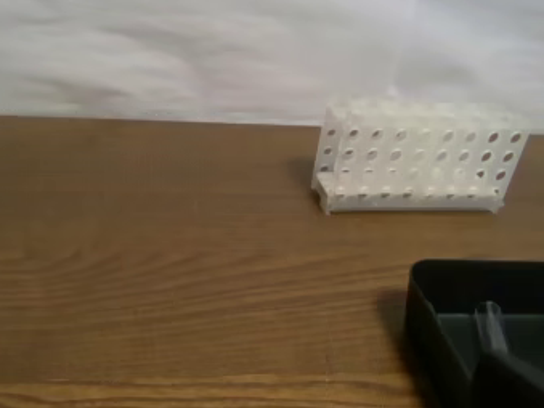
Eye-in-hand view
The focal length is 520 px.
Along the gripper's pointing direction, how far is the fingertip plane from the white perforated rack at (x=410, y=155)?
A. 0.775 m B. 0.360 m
B

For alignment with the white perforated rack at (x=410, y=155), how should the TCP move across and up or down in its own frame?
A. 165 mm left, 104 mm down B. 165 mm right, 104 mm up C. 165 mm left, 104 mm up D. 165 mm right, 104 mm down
D

